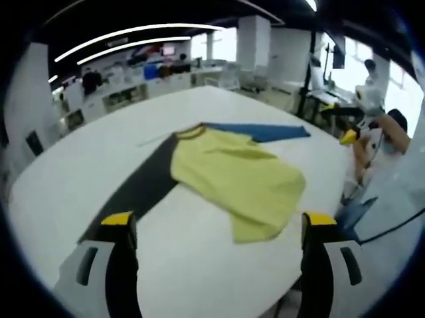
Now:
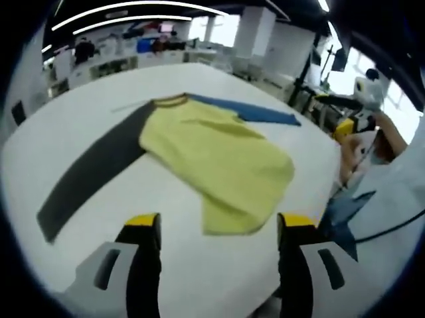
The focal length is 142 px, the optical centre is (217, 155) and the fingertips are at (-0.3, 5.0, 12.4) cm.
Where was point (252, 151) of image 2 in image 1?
[267, 171]
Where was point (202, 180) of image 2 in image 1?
[228, 202]
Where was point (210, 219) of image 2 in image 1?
[237, 232]
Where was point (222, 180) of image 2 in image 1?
[244, 200]
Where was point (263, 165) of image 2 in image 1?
[278, 182]
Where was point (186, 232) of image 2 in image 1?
[218, 244]
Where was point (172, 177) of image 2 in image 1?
[203, 202]
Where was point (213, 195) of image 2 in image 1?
[238, 213]
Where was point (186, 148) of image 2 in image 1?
[212, 176]
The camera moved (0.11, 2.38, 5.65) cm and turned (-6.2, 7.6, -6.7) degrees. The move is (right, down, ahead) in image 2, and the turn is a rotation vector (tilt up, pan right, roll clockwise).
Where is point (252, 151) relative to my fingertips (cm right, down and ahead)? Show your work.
Same point in image 1: (267, 171)
Lens distortion: small
With the camera's turn undone = (267, 171) rotated by (6.2, -7.6, 6.7) degrees = (245, 160)
Shift in y = 160 - 151 = 9 px, too small to triangulate
Depth by eye ≈ 30.6 cm
Right of the camera ≈ 7.7 cm
Down from the camera ≈ -0.8 cm
Offset = (right, down, depth) - fingertips = (7.7, -0.8, 30.6) - (-0.3, 5.0, 12.4) = (8.0, -5.8, 18.2) cm
Would closing now pinch that exact spot? no
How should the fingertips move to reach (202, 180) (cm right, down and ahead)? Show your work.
Same point in image 1: (228, 202)
Lens distortion: small
With the camera's turn undone = (228, 202) rotated by (6.2, -7.6, 6.7) degrees = (205, 185)
Shift in y = 185 - 180 = 5 px, too small to triangulate
Depth by eye ≈ 22.8 cm
Right of the camera ≈ -2.6 cm
Down from the camera ≈ 4.2 cm
Offset = (right, down, depth) - fingertips = (-2.6, 4.2, 22.8) - (-0.3, 5.0, 12.4) = (-2.3, -0.8, 10.4) cm
Would closing now pinch that exact spot? no
